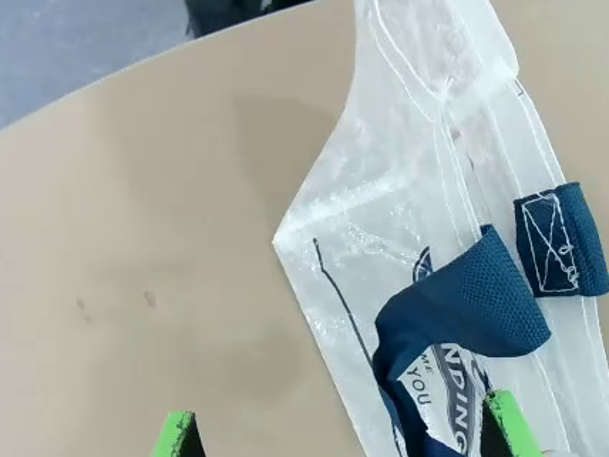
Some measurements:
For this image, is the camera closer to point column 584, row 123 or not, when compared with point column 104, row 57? Yes.
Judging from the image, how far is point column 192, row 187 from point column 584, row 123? 0.378 metres.
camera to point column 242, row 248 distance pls 0.412 metres.
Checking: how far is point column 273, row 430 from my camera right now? 0.397 metres.
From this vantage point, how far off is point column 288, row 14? 0.439 metres.
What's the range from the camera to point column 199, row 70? 0.426 metres.
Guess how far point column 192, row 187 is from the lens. 0.414 metres.
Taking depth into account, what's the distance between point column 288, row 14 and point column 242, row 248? 0.212 metres.
